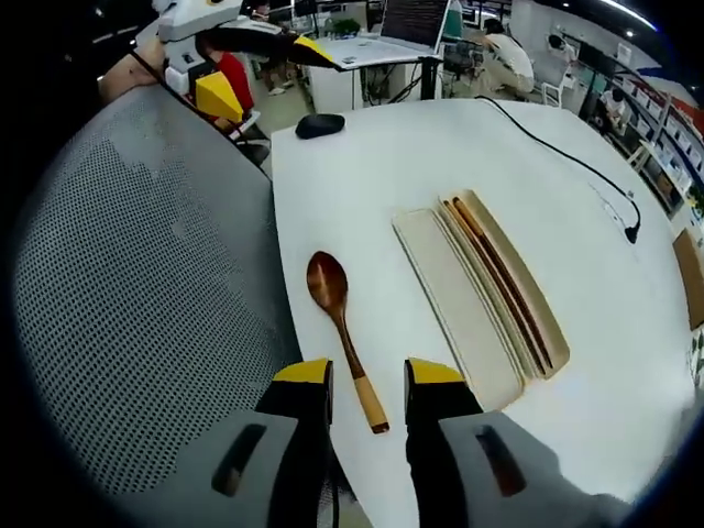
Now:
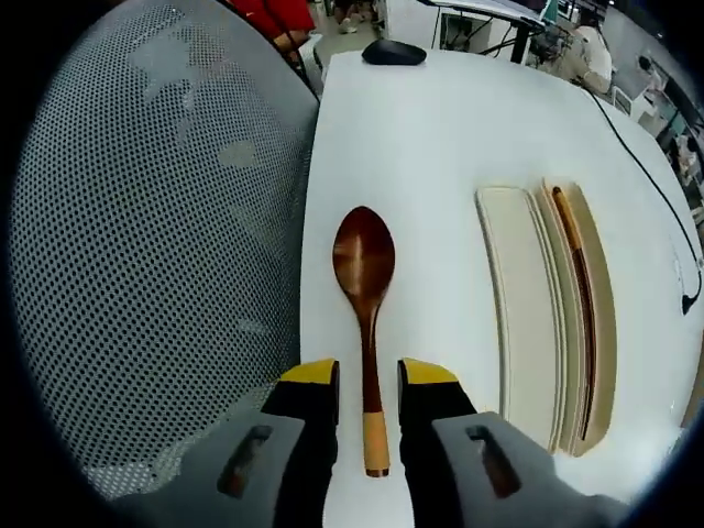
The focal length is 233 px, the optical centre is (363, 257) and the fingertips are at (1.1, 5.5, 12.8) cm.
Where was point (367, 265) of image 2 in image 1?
[331, 287]
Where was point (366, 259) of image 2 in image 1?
[329, 283]
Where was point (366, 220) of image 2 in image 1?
[323, 259]
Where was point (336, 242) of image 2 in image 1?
[307, 277]
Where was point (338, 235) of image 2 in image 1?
[308, 273]
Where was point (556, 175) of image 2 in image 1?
[454, 188]
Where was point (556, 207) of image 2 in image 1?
[457, 212]
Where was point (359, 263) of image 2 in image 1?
[325, 287]
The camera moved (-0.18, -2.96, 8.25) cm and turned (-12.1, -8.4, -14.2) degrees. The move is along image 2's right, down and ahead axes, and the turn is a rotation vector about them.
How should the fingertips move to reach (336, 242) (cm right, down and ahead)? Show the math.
Match in image 1: (307, 277)
Lens distortion: small
With the camera's turn undone = (307, 277) rotated by (12.1, 8.4, 14.2) degrees = (344, 218)
Disparity in y = 218 - 242 = -24 px
Pixels from centre = 218 - 257 = -39 px
Depth = (focal length · move down - pixels from centre · move ahead) / disparity = (233 · (-2.96) - (-39) · 8.25) / (-24) = (-689.68 - (-321.75)) / (-24) = -367.93 / (-24) = 15.3 cm
Right of the camera = (x - centre x) · depth / focal length = (336 - 363) · 15.3 / 233 = -1.8 cm
Down from the camera = (y - centre y) · depth / focal length = (242 - 257) · 15.3 / 233 = -1.0 cm
From the fingertips = (right, down, depth) - fingertips = (-1.8, -1.0, 15.3) - (1.1, 5.5, 12.8) = (-2.9, -6.5, 2.5) cm
Between the fingers? no
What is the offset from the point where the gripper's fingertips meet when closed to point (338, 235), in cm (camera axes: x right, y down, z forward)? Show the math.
Match in image 1: (308, 273)
Lens distortion: small
With the camera's turn undone = (308, 273) rotated by (12.1, 8.4, 14.2) degrees = (346, 214)
Disparity in y = 214 - 235 = -21 px
Pixels from centre = 214 - 257 = -43 px
Depth = (focal length · move down - pixels from centre · move ahead) / disparity = (233 · (-2.96) - (-43) · 8.25) / (-21) = (-689.68 - (-354.75)) / (-21) = -334.93 / (-21) = 15.9 cm
Right of the camera = (x - centre x) · depth / focal length = (338 - 363) · 15.9 / 233 = -1.7 cm
Down from the camera = (y - centre y) · depth / focal length = (235 - 257) · 15.9 / 233 = -1.5 cm
From the fingertips = (right, down, depth) - fingertips = (-1.7, -1.5, 15.9) - (1.1, 5.5, 12.8) = (-2.8, -7.0, 3.1) cm
Between the fingers? no
